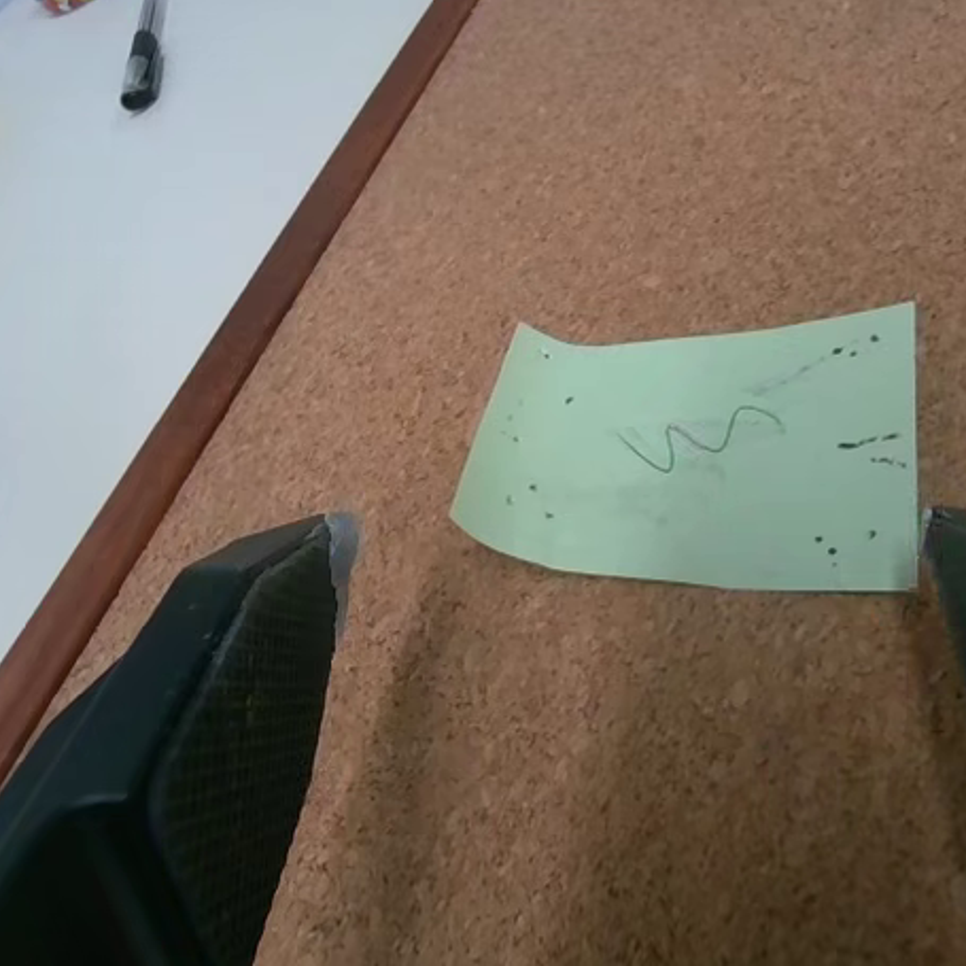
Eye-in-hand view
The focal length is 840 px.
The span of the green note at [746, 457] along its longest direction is 7.8 centimetres.
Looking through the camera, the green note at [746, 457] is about 14.0 centimetres away.
